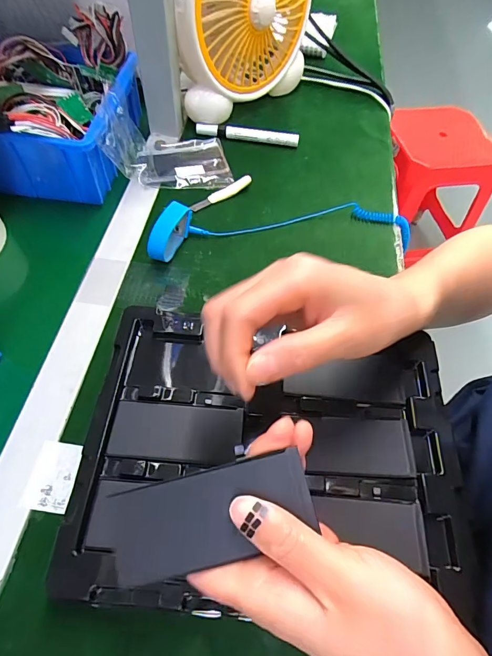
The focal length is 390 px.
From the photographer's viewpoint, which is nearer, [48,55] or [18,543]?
[18,543]

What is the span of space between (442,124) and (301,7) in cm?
72.5

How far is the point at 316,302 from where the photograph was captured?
203 mm

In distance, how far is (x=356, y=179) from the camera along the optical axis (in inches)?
20.23

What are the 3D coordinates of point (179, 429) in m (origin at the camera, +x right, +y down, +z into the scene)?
(-0.051, 0.078, 0.297)

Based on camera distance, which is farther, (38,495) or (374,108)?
(374,108)

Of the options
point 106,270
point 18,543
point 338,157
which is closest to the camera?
point 18,543

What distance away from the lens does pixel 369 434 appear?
11.86 inches

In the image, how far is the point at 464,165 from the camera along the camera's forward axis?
3.398 feet

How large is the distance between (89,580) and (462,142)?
125.9cm

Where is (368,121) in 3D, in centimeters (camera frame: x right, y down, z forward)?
(18.4, -30.9, 57.7)

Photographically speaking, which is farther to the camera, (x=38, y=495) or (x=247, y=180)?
(x=247, y=180)

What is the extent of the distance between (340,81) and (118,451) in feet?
2.074

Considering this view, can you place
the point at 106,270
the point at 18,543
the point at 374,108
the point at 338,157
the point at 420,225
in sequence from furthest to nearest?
the point at 420,225
the point at 374,108
the point at 338,157
the point at 106,270
the point at 18,543

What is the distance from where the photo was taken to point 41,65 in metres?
0.436

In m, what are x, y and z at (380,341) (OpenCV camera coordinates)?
(0.075, 0.008, 0.215)

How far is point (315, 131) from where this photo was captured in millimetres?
551

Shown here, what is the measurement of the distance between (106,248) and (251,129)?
0.870ft

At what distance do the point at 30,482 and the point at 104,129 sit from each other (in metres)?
0.348

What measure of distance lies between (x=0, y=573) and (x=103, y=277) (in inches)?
10.33

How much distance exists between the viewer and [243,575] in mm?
177

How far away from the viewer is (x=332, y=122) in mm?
573

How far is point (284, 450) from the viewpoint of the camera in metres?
0.196
